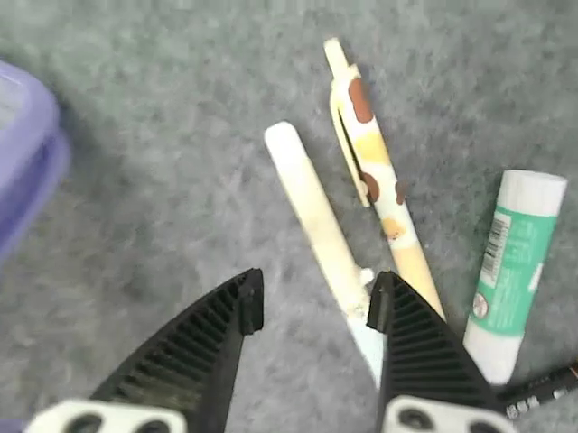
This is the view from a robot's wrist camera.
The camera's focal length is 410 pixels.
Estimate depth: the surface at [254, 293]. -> 12 centimetres
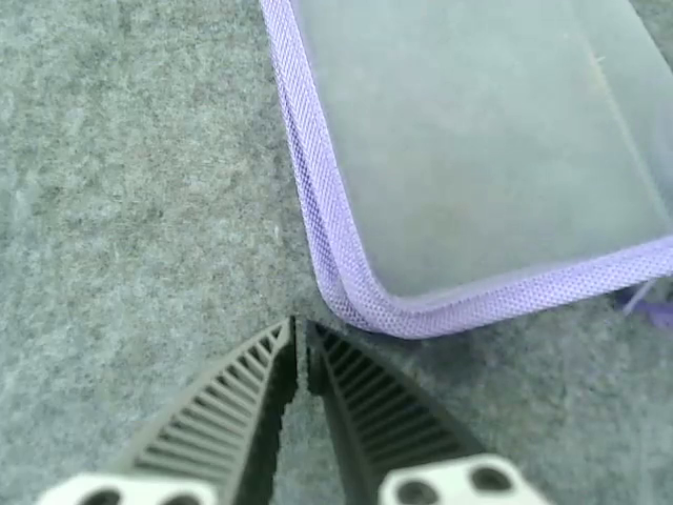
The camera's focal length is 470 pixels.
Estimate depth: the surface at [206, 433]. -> 9 centimetres
